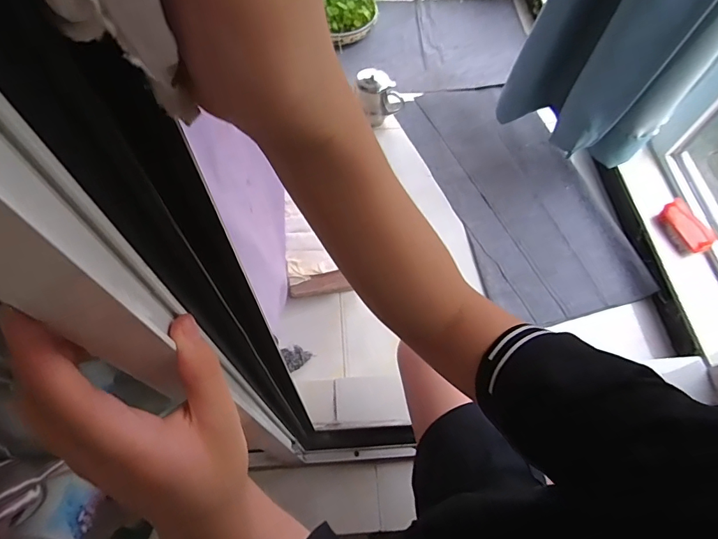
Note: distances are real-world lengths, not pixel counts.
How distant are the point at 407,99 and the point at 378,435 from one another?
976 mm

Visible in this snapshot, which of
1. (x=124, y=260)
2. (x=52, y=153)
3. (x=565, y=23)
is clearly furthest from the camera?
(x=565, y=23)

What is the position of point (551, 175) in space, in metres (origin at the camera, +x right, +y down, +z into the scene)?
(0.521, -0.254, 1.180)

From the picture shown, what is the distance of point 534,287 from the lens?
1044mm

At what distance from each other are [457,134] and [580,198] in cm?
37.3

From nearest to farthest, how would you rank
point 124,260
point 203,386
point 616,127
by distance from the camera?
point 124,260, point 203,386, point 616,127

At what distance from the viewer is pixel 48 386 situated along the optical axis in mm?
151

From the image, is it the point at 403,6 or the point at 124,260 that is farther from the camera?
the point at 403,6

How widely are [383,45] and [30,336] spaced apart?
58.60 inches

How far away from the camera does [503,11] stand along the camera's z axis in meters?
1.403

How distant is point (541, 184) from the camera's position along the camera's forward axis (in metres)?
1.174

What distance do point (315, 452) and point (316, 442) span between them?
1.8cm

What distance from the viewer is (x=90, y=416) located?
6.16 inches

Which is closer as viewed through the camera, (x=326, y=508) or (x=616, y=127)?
(x=326, y=508)

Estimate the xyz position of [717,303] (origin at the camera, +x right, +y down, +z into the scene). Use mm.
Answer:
(762, 72, 934)

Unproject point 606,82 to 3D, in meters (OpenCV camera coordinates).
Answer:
(0.474, -0.358, 0.838)

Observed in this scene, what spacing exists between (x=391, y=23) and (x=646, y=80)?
91.0 centimetres

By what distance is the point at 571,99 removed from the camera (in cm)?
95.2

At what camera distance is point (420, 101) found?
1308 millimetres

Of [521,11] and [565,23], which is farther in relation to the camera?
[521,11]

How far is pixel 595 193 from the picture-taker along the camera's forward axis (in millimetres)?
1131

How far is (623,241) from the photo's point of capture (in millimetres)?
1059

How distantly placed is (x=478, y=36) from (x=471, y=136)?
388 millimetres
